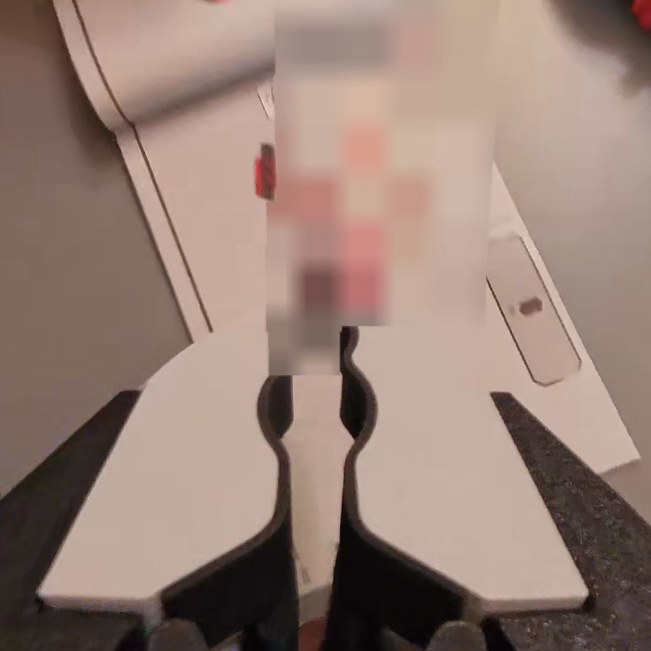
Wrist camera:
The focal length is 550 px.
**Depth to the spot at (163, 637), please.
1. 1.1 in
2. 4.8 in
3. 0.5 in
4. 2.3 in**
4

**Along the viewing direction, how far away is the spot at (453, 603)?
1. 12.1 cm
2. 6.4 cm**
2

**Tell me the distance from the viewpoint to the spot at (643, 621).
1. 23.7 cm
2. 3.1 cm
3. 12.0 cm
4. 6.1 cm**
4

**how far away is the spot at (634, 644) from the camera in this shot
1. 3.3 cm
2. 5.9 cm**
2

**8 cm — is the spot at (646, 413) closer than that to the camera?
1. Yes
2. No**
2

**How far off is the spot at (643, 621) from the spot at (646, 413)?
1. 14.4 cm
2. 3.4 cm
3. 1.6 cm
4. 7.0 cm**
1

